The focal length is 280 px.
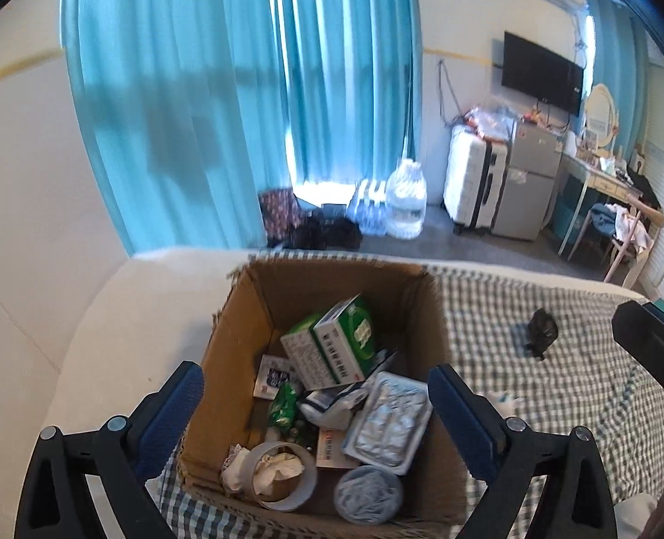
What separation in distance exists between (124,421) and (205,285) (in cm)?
47.3

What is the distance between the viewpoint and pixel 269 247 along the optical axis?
151.9 cm

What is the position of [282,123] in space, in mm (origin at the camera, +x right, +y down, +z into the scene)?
(-318, -987, 1691)

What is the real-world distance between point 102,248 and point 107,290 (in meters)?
0.097

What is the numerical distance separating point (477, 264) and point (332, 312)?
356 millimetres

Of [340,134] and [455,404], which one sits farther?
[340,134]

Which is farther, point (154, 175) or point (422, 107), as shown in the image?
point (422, 107)

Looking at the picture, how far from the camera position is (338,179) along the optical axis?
2074 mm

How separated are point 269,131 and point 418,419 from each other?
1739mm

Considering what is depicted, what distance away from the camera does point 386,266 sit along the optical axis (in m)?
0.309

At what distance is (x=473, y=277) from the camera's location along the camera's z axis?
0.458 meters

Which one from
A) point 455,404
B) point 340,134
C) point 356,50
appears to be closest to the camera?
point 455,404

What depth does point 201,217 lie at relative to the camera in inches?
35.45

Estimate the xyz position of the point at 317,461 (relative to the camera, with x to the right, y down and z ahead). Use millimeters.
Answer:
(-13, 208, 255)

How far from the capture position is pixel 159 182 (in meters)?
0.692

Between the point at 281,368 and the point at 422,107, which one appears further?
the point at 422,107

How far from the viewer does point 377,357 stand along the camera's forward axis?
319mm

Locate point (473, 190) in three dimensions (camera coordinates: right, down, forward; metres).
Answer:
(0.847, -0.477, 1.482)

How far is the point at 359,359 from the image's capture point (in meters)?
0.279

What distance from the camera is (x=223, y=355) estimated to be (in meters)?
0.256

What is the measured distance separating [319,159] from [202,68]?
50.70 inches

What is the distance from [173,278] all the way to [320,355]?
1.263 ft

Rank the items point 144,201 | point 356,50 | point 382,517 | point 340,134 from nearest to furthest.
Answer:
point 382,517, point 144,201, point 356,50, point 340,134
